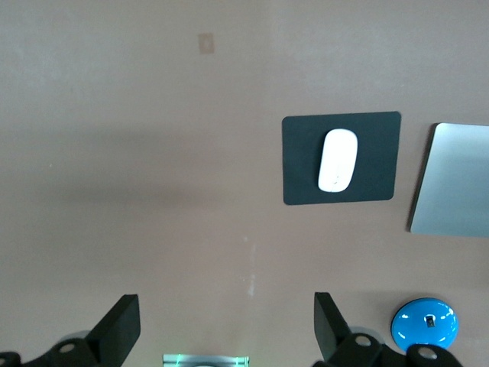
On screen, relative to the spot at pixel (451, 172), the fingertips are lower.
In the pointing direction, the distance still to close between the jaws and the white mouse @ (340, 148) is 13.8 inches.
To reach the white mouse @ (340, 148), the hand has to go right.
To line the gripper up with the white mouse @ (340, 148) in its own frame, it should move 6.7 inches to the right and 3.8 inches up.
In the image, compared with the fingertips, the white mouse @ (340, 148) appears higher.
